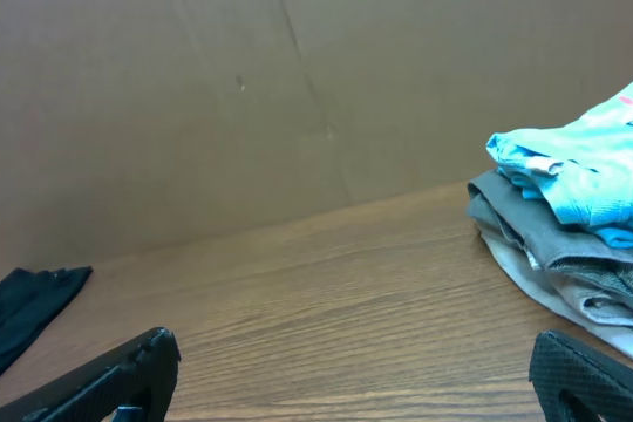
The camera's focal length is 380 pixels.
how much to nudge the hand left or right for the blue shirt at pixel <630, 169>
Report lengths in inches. Right by 7.6 in.
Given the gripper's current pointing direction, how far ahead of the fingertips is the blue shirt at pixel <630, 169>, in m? Approximately 0.183 m.
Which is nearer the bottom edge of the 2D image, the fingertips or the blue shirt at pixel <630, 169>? The fingertips.
